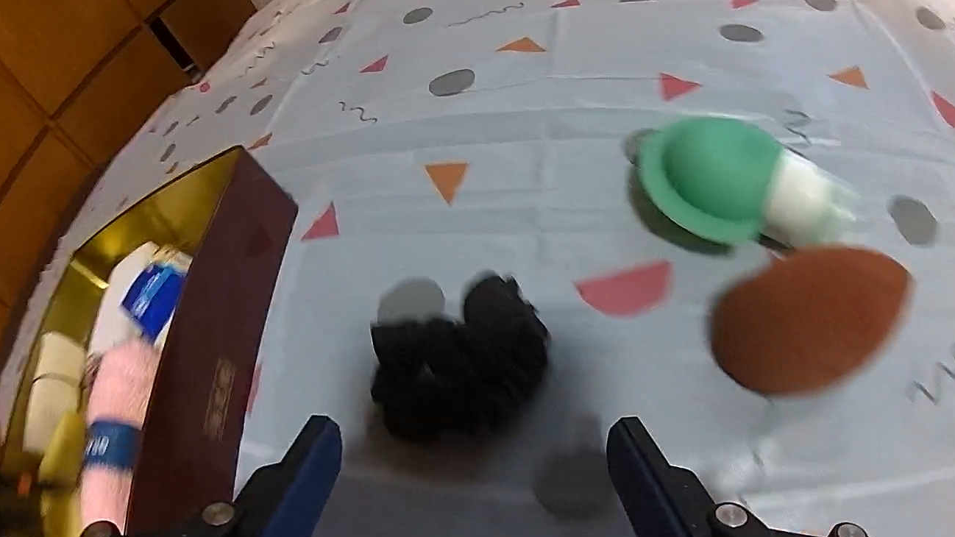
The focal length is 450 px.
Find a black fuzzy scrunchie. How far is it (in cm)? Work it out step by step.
Location: (458, 358)
Opposite edges: (438, 316), (490, 434)
Size in the image = √((490 − 438)² + (434 − 316)²) = 129 px
True size ≈ 4.4 cm
Distance from the camera = focal length × true size / size in the image = 450 × 4.4 / 129 = 15.3 cm
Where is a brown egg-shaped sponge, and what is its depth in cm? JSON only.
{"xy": [808, 328], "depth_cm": 10.7}
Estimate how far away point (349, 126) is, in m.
0.289
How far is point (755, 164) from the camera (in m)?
0.141
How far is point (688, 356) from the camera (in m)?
0.148
